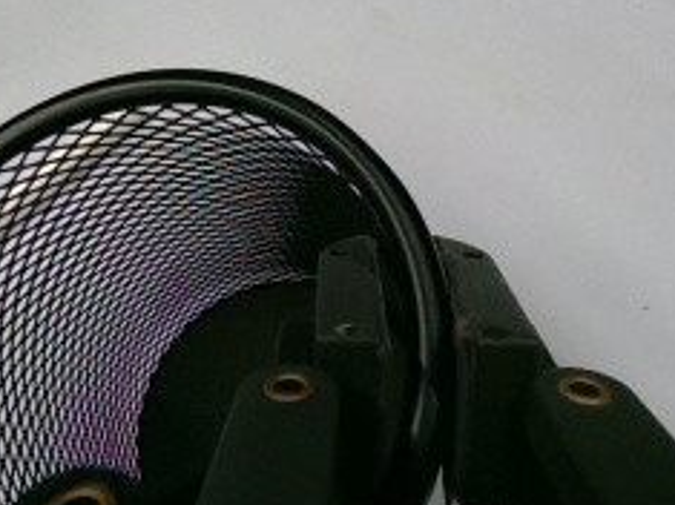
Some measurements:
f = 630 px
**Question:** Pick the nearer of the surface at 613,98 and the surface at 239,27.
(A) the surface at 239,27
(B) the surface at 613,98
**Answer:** B

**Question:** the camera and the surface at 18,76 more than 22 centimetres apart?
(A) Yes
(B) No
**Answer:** A

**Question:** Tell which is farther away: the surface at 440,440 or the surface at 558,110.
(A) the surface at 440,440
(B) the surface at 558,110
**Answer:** B

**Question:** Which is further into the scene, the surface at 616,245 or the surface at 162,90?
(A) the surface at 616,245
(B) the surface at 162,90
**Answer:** A

